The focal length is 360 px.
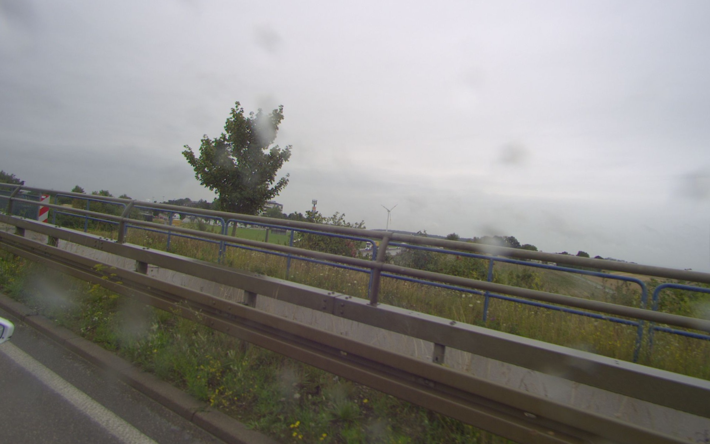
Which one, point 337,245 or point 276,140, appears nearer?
point 337,245

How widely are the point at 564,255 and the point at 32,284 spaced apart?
15057 millimetres

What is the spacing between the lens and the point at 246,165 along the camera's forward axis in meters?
15.4

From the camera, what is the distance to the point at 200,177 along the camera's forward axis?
1479cm

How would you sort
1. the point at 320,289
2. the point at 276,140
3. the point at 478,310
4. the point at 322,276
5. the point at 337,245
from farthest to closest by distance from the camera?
the point at 276,140, the point at 337,245, the point at 322,276, the point at 320,289, the point at 478,310

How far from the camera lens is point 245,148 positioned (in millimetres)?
15390

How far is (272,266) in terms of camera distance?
8127 mm

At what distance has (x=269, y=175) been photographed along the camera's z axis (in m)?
15.6

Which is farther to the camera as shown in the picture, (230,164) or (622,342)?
(230,164)

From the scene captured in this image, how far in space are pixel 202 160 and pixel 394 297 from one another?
40.2ft

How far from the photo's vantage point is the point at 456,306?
6.34 m

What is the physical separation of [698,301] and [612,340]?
13.7ft

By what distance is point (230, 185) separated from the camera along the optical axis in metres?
15.2

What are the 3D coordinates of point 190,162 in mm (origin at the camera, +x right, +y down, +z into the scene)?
(-7091, -2872, 15609)

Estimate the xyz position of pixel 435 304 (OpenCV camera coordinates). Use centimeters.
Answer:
(145, 129, 670)

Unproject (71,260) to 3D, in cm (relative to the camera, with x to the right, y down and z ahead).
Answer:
(-396, 38, 506)

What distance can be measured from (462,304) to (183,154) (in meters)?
13.9

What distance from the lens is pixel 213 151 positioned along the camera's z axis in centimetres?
1566

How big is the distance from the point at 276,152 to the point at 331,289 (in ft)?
37.0

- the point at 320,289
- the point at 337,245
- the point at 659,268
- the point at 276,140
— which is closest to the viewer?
the point at 659,268

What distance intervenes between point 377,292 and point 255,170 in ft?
36.0

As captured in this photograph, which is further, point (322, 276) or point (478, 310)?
point (322, 276)

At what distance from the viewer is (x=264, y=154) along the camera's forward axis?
655 inches
